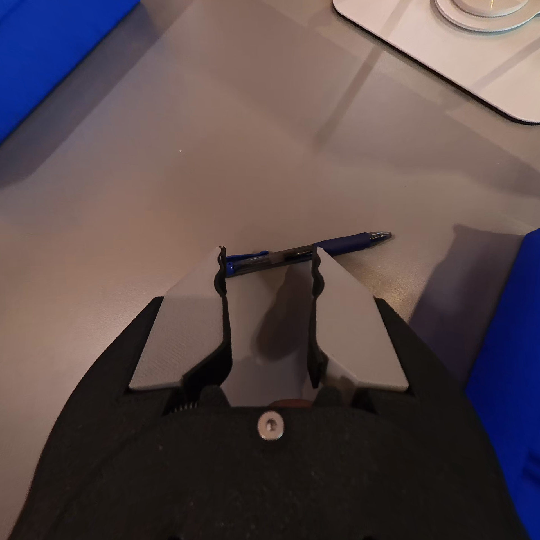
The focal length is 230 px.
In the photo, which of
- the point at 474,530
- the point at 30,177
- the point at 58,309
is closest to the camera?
the point at 474,530

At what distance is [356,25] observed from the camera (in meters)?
0.209

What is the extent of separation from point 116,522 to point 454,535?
0.055 m

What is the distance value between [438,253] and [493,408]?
94 mm

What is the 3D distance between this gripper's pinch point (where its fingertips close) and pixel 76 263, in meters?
0.163

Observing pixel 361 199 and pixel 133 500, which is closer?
pixel 133 500

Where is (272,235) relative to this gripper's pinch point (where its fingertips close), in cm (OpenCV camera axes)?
(0.3, -1.2, 2.3)

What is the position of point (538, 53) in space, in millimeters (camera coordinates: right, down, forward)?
(214, -173, 181)

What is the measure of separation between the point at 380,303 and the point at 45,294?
24.5 cm

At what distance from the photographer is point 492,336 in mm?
139

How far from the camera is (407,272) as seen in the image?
160 millimetres

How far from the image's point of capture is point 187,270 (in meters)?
0.176

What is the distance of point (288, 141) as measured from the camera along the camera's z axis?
0.191 meters

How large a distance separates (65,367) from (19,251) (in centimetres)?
11.2

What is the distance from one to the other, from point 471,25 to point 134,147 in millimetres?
303

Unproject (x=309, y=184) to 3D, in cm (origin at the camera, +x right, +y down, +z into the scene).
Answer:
(3.2, -6.8, 18.1)

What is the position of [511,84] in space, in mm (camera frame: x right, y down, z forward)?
(189, -145, 178)

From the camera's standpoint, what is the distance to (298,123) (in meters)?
0.194

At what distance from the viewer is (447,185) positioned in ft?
0.558

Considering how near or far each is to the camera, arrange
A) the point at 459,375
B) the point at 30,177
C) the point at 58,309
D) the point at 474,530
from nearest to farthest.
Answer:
the point at 474,530 < the point at 459,375 < the point at 58,309 < the point at 30,177

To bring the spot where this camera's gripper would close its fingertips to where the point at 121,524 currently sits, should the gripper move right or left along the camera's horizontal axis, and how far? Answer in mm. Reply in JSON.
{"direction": "left", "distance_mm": 24}

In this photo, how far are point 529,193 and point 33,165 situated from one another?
1.357 ft

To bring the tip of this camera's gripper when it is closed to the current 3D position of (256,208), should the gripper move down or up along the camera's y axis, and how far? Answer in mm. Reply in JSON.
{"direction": "up", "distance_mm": 35}

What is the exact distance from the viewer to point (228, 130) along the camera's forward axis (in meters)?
0.199

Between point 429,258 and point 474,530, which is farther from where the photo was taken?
point 429,258

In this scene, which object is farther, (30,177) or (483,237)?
(30,177)

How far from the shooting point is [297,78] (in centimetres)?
20.3
